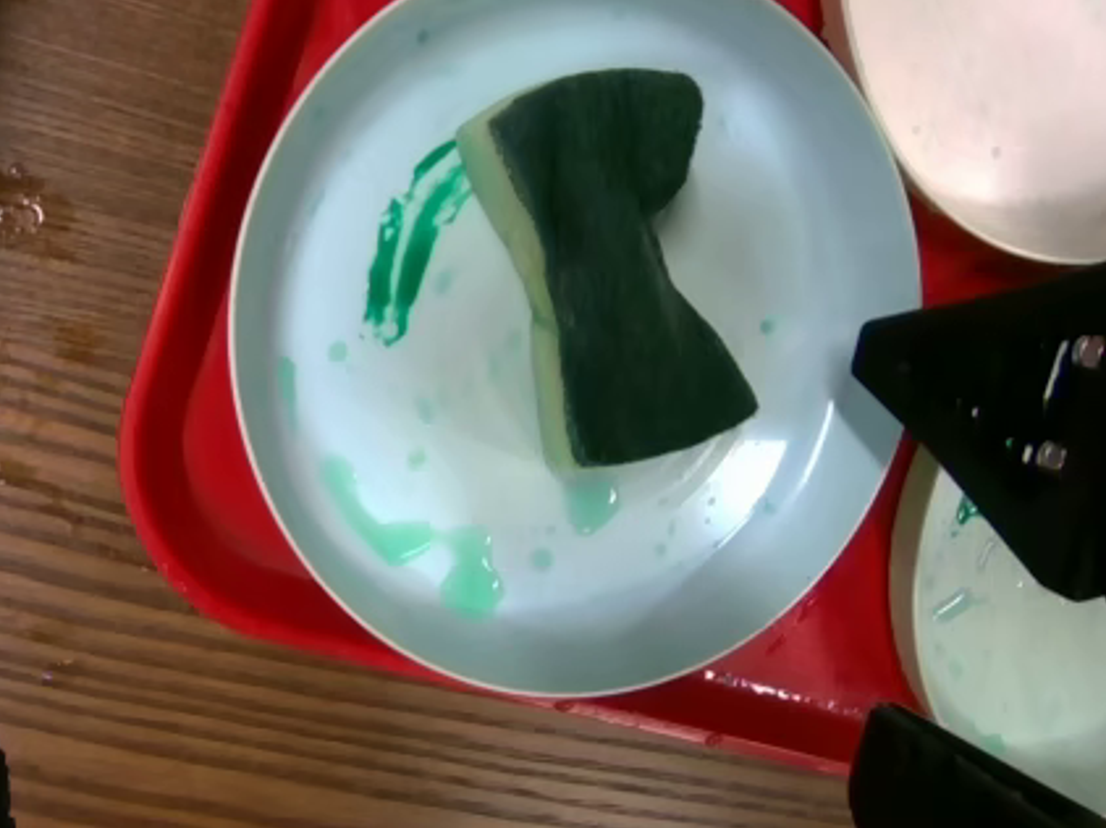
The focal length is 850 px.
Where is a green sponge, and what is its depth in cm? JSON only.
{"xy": [577, 150], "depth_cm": 19.1}
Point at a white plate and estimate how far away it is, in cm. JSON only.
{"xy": [420, 501], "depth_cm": 22.4}
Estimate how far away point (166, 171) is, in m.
0.200
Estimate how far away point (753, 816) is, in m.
0.268
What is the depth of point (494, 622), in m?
0.231
